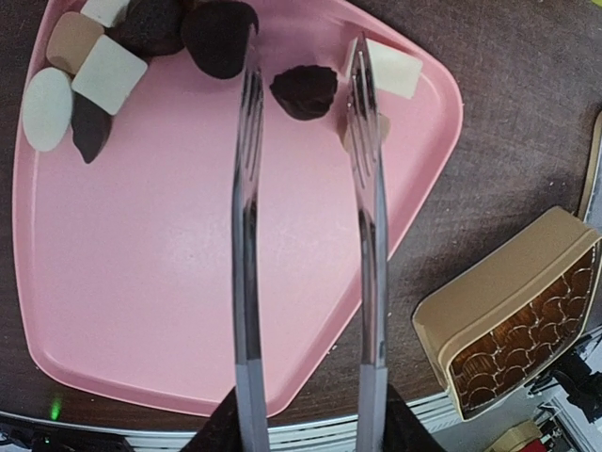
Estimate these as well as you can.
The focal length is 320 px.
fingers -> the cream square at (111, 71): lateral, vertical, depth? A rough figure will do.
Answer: Left 85mm / up 107mm / forward 58mm
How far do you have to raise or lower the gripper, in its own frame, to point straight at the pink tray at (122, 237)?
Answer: Up 20mm
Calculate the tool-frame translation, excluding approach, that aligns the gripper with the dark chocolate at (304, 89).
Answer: Left 4mm / up 91mm
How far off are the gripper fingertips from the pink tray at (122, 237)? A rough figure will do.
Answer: 135mm
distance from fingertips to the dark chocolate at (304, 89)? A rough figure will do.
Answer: 119mm
